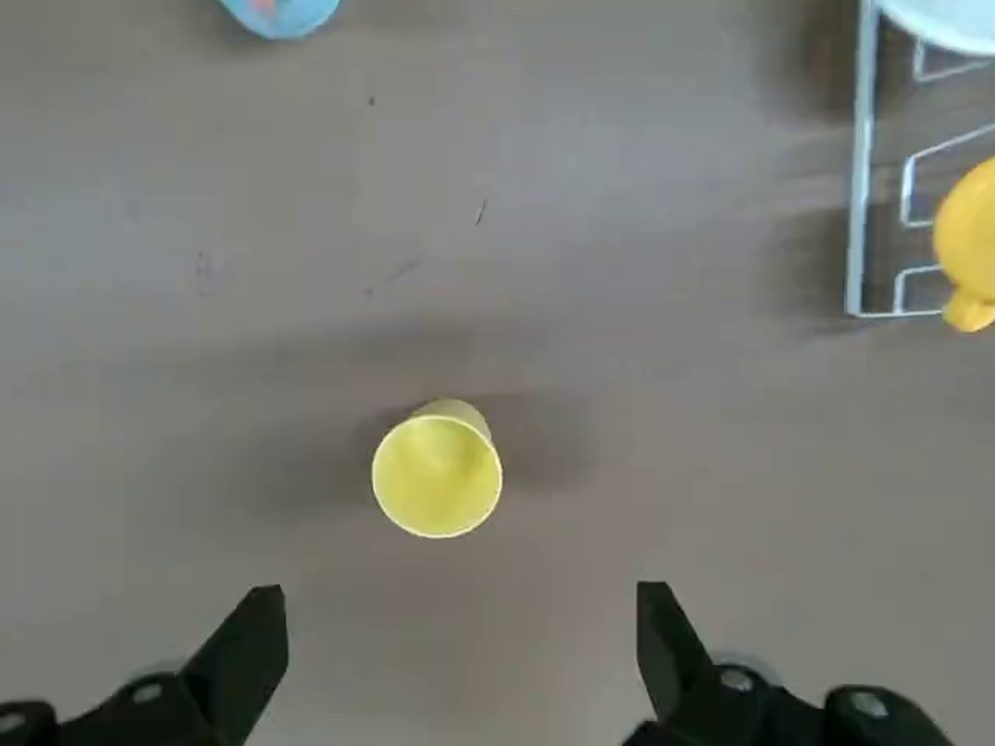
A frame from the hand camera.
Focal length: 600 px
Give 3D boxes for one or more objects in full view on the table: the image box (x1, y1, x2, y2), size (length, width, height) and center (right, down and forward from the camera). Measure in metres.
yellow cup: [372, 399, 502, 538], [0.075, 0.073, 0.076], [-0.037, 0.053, 0.392] m

